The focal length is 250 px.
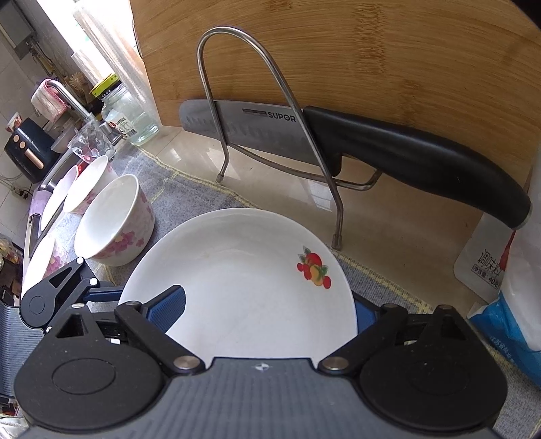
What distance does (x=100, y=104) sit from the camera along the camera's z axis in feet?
2.622

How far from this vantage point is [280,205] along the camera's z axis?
214mm

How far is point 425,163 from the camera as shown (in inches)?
3.77

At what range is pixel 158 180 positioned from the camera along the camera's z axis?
31.2 cm

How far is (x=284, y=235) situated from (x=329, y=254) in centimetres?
3.2

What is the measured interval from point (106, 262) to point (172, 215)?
0.291 feet

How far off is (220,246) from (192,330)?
0.063 metres

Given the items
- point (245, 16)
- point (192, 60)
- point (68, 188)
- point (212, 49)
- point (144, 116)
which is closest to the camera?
point (245, 16)

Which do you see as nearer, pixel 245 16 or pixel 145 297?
pixel 245 16

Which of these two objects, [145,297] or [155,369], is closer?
[155,369]

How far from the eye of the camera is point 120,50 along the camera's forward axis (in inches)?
10.12

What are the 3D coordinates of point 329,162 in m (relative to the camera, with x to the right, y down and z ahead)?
(0.042, -0.043, 0.148)

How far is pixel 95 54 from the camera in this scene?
33.5 cm

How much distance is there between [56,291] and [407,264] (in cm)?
28.0

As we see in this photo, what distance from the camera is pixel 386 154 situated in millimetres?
109

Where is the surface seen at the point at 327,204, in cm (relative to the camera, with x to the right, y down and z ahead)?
(5.3, -2.2, 19.7)

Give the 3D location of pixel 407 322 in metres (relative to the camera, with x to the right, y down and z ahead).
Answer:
(0.053, 0.032, 0.075)

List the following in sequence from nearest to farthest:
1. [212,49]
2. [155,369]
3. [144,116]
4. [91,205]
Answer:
[155,369]
[212,49]
[91,205]
[144,116]

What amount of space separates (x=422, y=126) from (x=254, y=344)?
152 millimetres

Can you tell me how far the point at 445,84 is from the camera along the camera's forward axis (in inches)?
3.09

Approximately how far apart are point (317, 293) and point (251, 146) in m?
0.129

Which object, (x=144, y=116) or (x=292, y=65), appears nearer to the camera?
(x=292, y=65)

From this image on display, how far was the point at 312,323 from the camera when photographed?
127mm
